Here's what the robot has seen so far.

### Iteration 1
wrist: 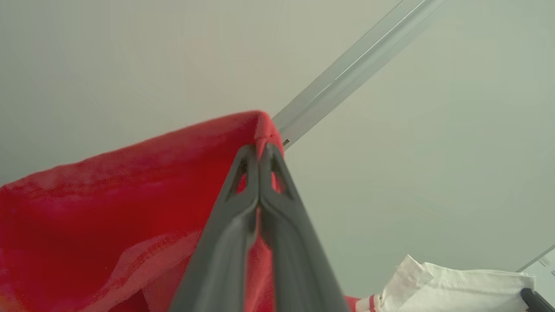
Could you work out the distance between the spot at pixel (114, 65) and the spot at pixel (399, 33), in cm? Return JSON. {"estimate_cm": 42.6}

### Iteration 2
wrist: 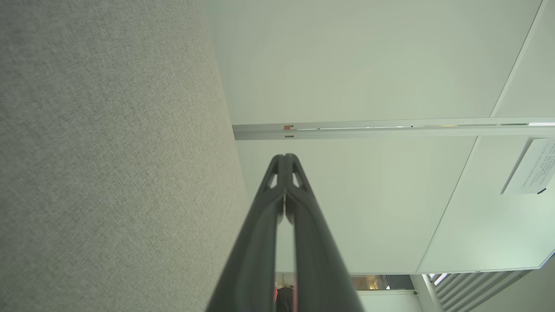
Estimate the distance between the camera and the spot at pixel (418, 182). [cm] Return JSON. {"estimate_cm": 78.7}
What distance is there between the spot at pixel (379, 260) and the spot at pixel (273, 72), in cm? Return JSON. {"estimate_cm": 102.4}
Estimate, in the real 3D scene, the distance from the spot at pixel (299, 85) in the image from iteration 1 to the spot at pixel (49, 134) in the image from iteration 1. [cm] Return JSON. {"estimate_cm": 40.6}
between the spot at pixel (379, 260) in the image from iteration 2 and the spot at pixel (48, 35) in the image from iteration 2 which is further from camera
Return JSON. {"estimate": "spot at pixel (379, 260) in the image from iteration 2"}
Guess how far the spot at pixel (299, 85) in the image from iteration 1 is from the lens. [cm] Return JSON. {"estimate_cm": 52.5}
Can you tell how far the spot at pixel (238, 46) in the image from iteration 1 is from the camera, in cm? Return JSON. {"estimate_cm": 46.3}
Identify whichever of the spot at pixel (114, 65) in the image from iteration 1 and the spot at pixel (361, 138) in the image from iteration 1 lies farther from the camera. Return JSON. {"estimate": "spot at pixel (361, 138) in the image from iteration 1"}
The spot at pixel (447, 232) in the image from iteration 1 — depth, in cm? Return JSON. {"estimate_cm": 81.9}
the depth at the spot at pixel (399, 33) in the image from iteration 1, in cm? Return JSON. {"estimate_cm": 48.0}
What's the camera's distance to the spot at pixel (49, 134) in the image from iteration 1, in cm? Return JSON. {"estimate_cm": 45.7}
